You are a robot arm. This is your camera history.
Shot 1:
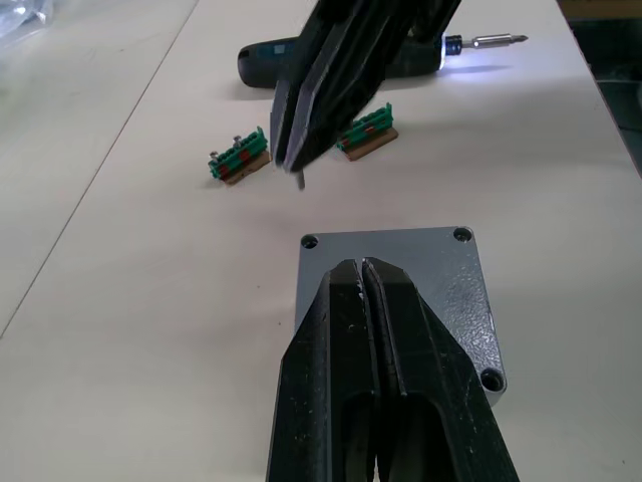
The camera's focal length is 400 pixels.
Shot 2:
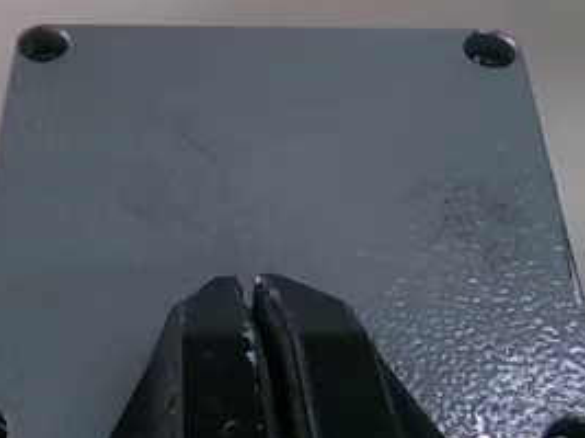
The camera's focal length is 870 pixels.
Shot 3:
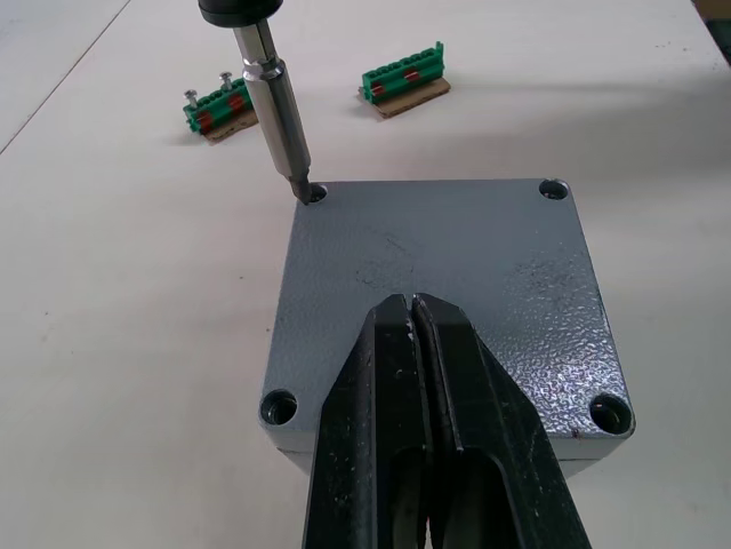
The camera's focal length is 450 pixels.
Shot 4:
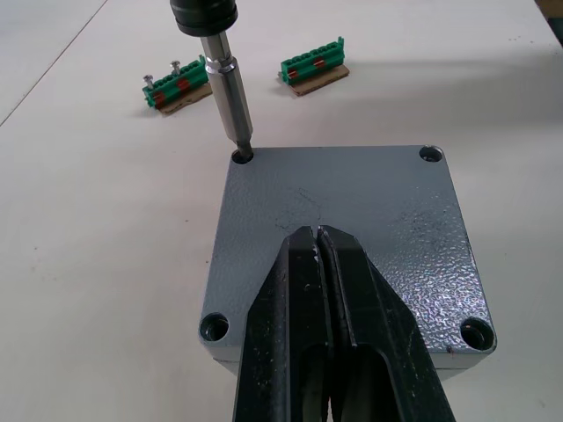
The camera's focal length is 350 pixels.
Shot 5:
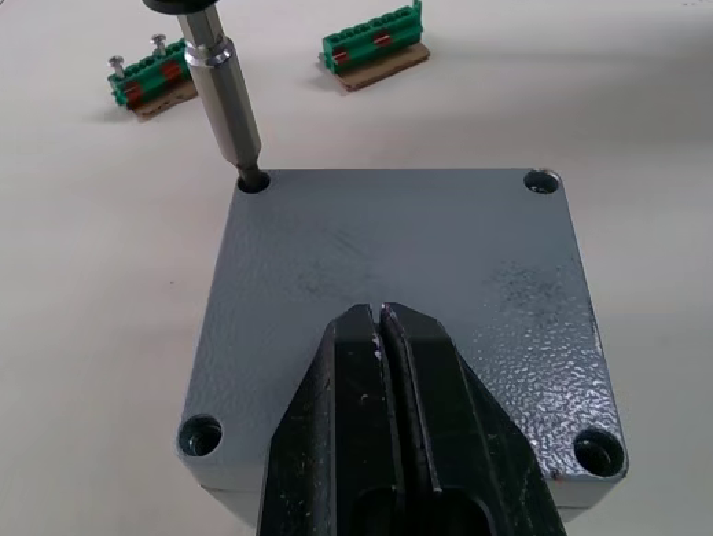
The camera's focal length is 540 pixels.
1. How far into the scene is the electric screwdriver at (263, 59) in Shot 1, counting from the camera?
Roughly 13.0 inches.
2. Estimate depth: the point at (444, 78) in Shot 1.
The depth is 12.9 inches.
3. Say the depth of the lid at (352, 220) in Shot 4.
It's about 4.2 inches away.
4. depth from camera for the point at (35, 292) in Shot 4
About 6.6 inches from the camera.
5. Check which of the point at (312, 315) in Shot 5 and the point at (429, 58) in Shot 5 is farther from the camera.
The point at (429, 58) in Shot 5 sits farther back.
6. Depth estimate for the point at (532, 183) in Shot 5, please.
Looks like 5.0 inches.
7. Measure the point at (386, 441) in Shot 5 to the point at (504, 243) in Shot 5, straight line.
That's roughly 2.4 inches.
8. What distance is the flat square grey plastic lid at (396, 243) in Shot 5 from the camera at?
It's 4.5 inches away.
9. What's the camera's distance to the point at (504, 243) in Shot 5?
It's 4.5 inches away.
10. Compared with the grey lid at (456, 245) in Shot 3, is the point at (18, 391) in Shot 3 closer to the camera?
nope
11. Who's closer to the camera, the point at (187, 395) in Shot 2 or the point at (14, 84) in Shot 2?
The point at (187, 395) in Shot 2.
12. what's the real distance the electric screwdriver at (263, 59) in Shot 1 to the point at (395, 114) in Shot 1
About 4.7 inches apart.
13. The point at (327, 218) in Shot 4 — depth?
Maybe 4.3 inches.
